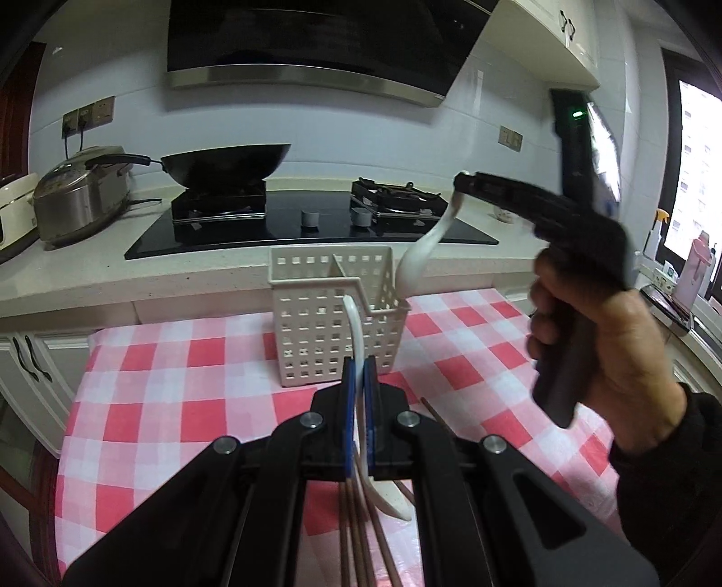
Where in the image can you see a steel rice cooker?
[81, 199]

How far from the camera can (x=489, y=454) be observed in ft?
0.205

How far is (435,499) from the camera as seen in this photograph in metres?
0.050

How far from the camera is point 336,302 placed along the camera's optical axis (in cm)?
26.6

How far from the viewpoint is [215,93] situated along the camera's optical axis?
2.001 ft

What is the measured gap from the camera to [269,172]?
0.542m

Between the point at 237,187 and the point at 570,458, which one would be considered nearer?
the point at 570,458

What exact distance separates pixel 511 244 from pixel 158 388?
31.54 inches

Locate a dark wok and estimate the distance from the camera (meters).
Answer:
(226, 163), 0.431 meters

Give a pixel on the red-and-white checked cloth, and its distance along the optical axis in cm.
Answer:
(181,384), 28.5 cm

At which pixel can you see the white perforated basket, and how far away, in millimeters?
[316, 325], 277 millimeters

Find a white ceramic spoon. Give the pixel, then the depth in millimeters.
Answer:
[418,258], 263 millimeters

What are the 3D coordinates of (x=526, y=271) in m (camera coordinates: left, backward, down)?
(-0.417, -0.605, -0.065)

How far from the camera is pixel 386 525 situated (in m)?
0.185

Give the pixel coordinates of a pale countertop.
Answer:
(90, 280)

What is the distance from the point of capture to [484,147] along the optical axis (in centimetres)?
103.6

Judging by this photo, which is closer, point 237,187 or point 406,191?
point 237,187

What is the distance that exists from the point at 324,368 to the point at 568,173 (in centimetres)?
29.8

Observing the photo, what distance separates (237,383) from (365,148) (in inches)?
34.73

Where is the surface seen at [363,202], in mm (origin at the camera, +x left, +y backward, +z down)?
(-10, -705, -250)

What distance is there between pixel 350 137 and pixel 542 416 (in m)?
0.954

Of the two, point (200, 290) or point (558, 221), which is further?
point (200, 290)

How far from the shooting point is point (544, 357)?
6.25 inches
